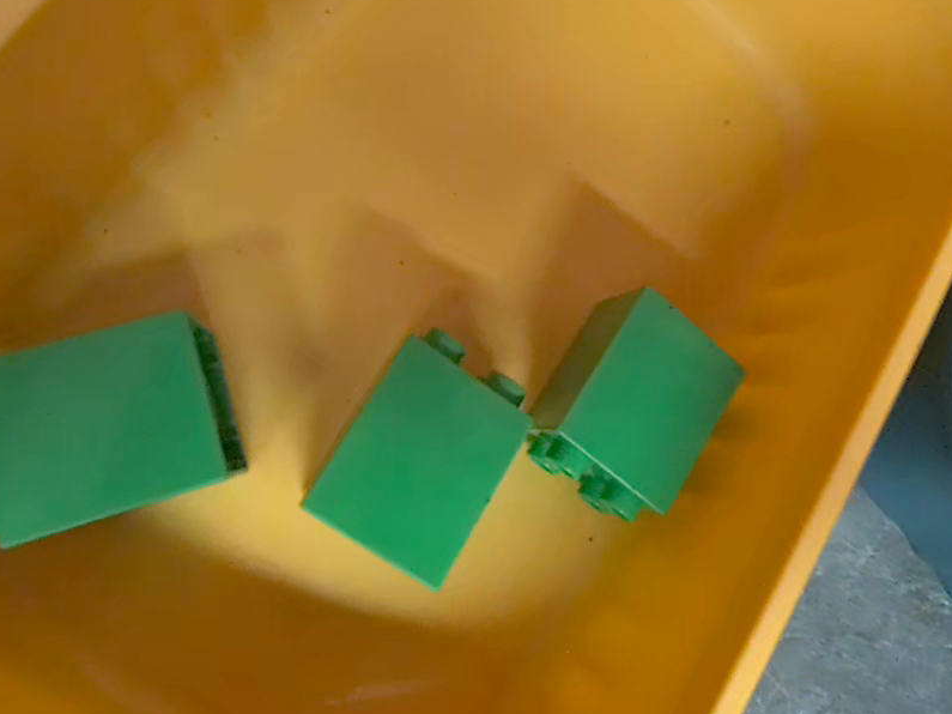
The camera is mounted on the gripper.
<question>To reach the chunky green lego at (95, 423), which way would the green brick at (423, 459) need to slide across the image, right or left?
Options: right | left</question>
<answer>left</answer>
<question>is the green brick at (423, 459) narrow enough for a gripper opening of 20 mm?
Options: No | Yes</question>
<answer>No</answer>
